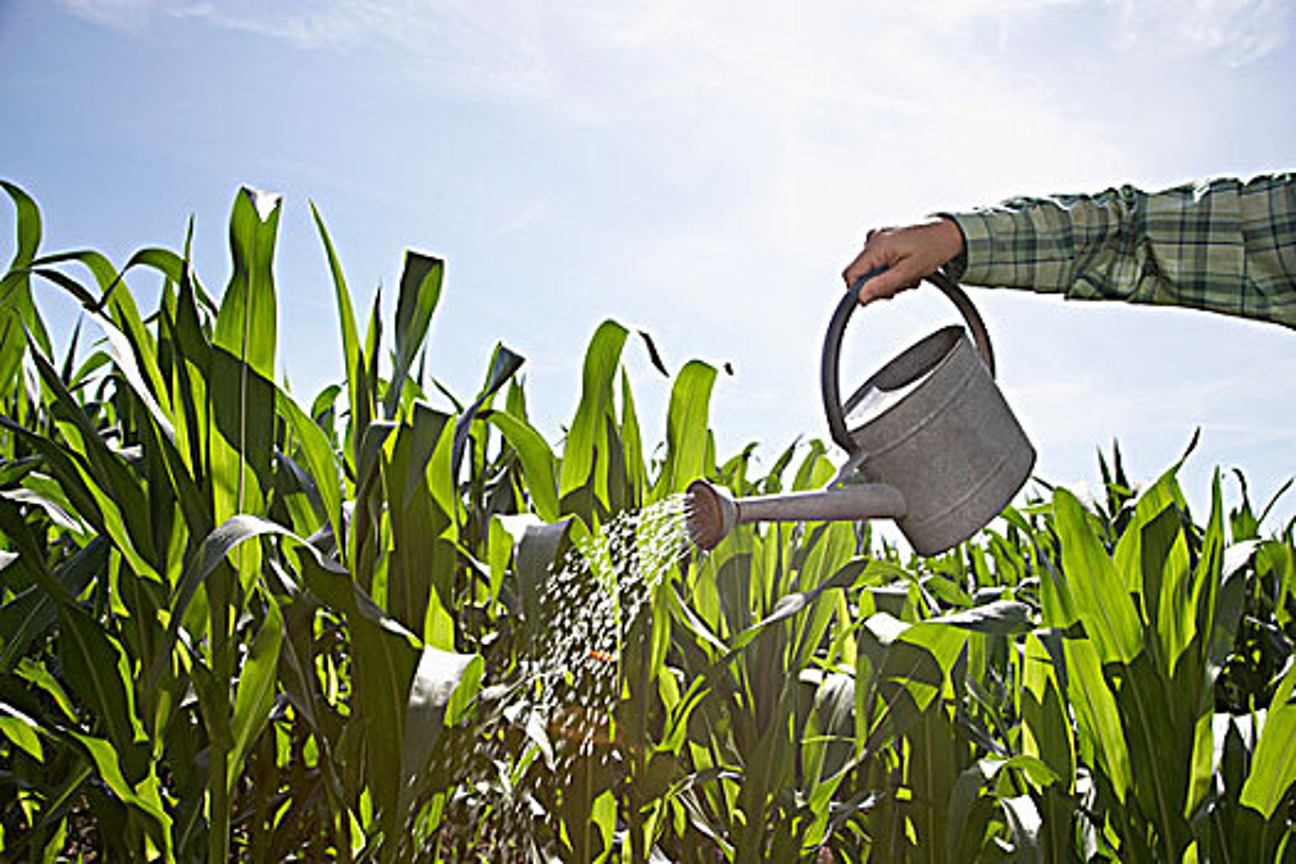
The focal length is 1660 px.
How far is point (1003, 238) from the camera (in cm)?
279.6
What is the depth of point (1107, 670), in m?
2.679
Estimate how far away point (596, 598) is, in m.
2.807
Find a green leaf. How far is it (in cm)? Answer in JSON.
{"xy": [349, 344], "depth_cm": 263.5}
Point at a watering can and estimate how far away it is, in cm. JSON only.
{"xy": [902, 443], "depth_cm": 254.0}
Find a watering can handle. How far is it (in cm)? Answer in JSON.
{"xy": [840, 329], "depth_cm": 253.7}
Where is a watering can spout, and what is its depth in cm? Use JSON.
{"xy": [783, 507], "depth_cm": 244.2}
